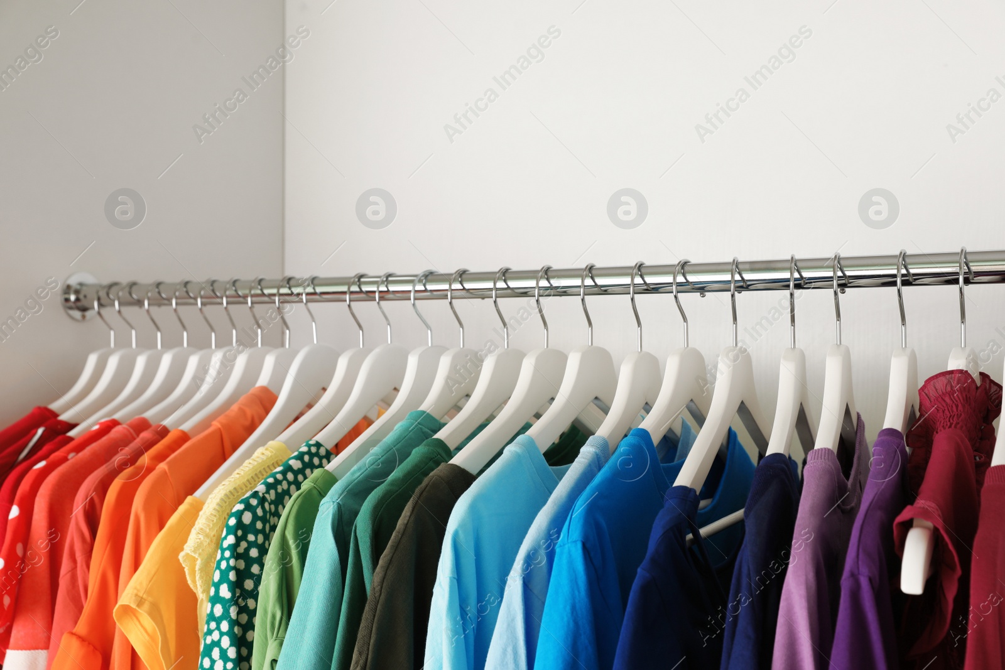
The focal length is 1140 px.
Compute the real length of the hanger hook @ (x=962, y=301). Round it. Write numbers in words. Three inches
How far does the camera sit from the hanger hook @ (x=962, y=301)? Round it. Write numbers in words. Thirty-eight inches
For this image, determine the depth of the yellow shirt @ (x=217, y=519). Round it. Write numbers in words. Forty inches
